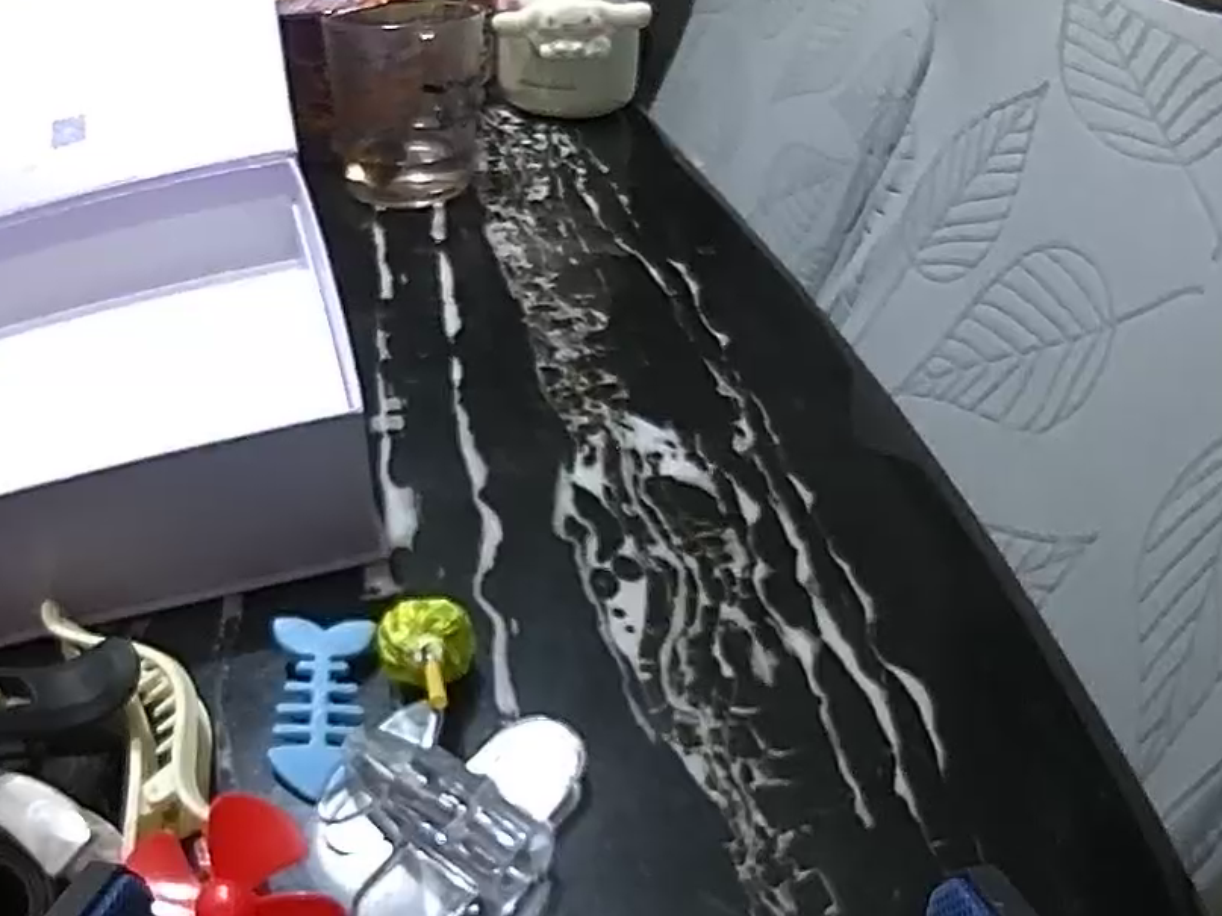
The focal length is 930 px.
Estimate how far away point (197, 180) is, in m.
0.383
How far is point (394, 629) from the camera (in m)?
0.248
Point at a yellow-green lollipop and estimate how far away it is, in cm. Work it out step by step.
Position in the image: (427, 642)
Edges: (380, 615), (468, 672)
Apparent size = sqrt((468 - 380)^2 + (672 - 615)^2) = 105 px
Real size ≈ 2.8 cm
Distance from the camera = focal length * real size / apparent size = 930 * 2.8 / 105 = 24.8 cm
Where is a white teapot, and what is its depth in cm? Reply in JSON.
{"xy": [579, 3], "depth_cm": 50.2}
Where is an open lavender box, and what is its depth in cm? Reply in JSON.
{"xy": [79, 412], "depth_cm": 34.6}
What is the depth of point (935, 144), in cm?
44.3
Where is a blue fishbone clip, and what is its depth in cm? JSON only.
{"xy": [309, 715], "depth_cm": 24.6}
